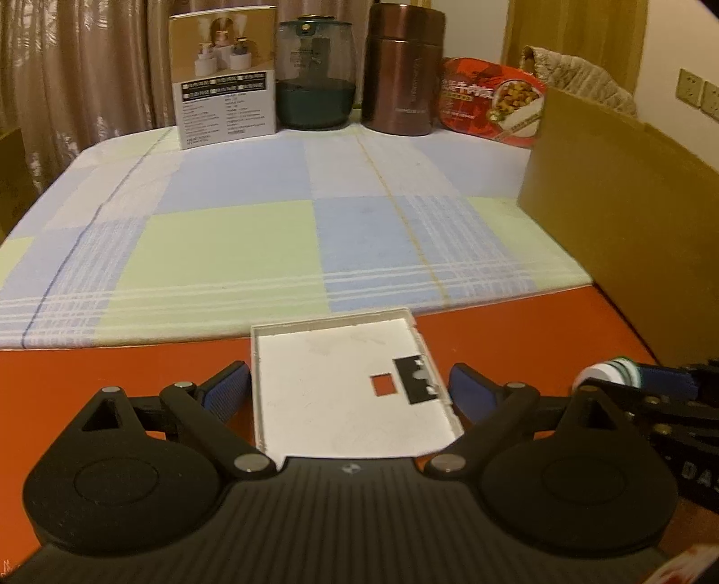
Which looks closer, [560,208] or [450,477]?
[450,477]

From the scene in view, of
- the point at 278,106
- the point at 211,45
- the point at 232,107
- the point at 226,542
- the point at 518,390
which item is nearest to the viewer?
the point at 226,542

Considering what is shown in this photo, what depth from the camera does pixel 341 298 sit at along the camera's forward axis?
19.6 cm

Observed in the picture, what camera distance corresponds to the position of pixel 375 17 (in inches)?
13.39

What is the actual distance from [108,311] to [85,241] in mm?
107

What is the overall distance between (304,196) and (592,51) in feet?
2.52

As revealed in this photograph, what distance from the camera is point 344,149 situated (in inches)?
14.74

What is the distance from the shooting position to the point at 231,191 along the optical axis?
28.7cm

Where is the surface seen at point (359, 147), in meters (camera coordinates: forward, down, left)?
(0.380, -0.166, -0.009)

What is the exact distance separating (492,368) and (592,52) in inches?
31.71

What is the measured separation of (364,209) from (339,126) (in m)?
0.23

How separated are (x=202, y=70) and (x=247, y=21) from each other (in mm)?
80

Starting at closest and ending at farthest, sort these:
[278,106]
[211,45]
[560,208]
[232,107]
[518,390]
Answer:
1. [518,390]
2. [560,208]
3. [211,45]
4. [232,107]
5. [278,106]

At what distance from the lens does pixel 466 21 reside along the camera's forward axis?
21.47 inches

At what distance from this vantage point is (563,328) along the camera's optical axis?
18.8 centimetres

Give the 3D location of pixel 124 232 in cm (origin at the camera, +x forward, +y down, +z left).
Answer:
(23.5, -4.6, 19.1)

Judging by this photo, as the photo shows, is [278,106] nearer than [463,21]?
Yes

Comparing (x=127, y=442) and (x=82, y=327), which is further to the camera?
(x=82, y=327)

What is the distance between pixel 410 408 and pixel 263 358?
77 millimetres

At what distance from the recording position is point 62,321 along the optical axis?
16.3cm

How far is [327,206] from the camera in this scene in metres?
0.27

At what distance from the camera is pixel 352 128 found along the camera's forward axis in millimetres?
439

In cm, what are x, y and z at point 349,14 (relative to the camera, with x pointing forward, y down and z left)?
(99.0, -105.4, 0.6)
